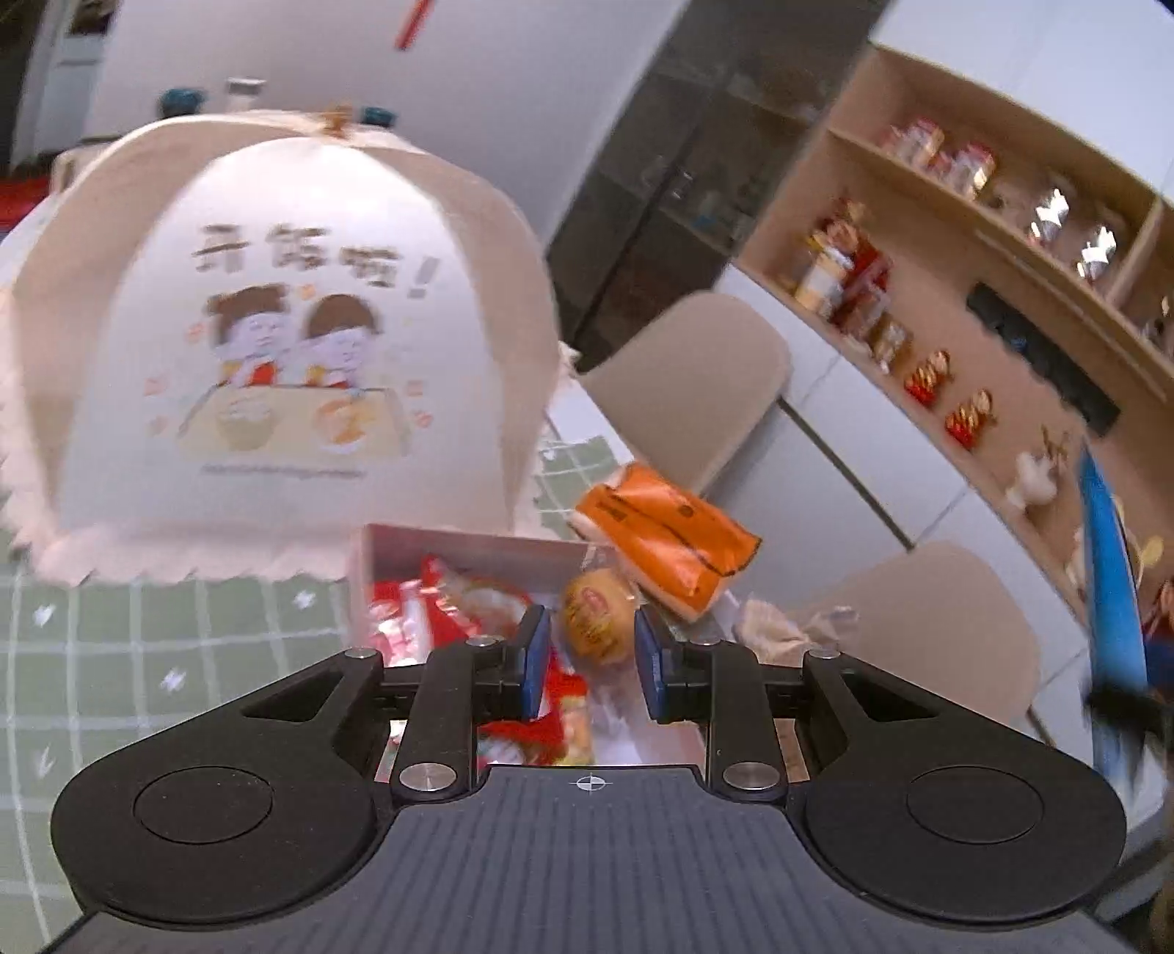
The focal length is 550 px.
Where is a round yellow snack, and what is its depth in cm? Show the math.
Pixel: (593, 614)
Edges: (592, 569), (607, 666)
Size in pixels = √((607 − 592)² + (666 − 569)²) = 98 px
Real size ≈ 7.0 cm
Depth = focal length × real size / size in pixels = 550 × 7.0 / 98 = 39.3 cm
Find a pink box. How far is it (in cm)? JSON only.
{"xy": [469, 547], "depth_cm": 36.9}
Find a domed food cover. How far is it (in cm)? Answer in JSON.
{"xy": [273, 345], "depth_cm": 31.6}
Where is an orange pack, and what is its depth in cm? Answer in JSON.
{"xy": [663, 539], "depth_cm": 49.1}
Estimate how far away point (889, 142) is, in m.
1.141
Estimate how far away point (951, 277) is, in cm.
111.2
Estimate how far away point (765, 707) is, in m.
0.077
